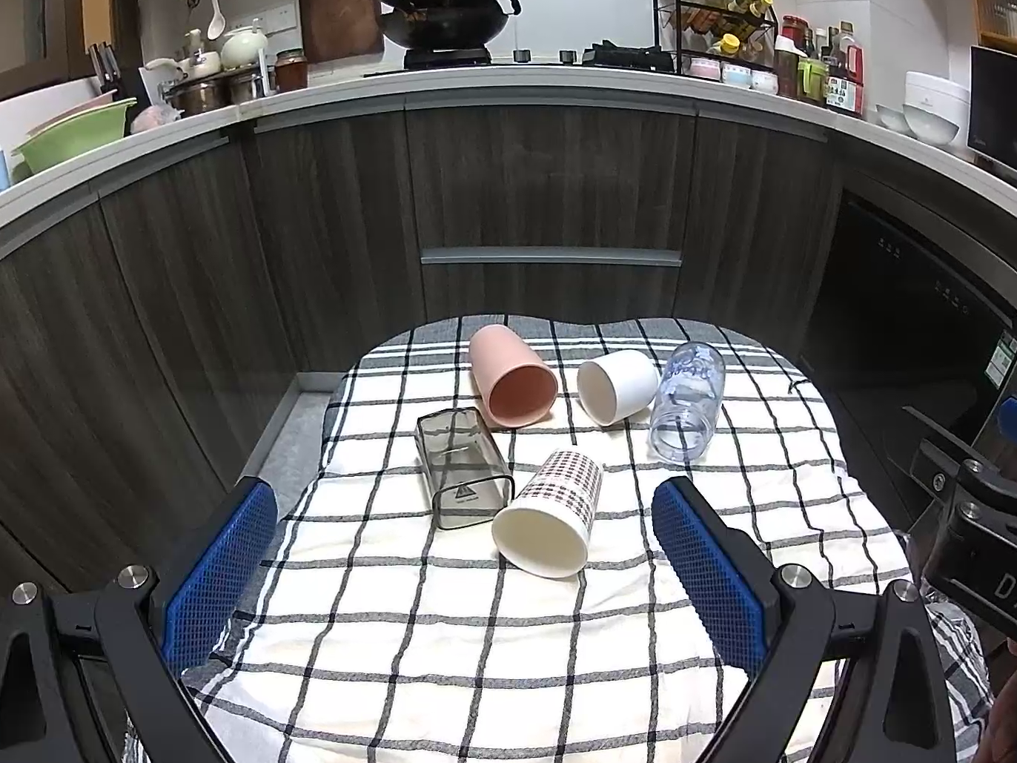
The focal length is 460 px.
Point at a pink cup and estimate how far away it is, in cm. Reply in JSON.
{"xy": [496, 351], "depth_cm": 46.0}
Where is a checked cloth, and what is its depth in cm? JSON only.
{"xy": [385, 666], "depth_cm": 25.9}
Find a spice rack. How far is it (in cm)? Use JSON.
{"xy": [730, 20], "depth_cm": 89.2}
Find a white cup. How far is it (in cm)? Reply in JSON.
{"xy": [615, 385], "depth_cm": 41.4}
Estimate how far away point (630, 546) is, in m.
0.331
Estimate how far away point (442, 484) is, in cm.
33.5
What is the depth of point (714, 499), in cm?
35.9
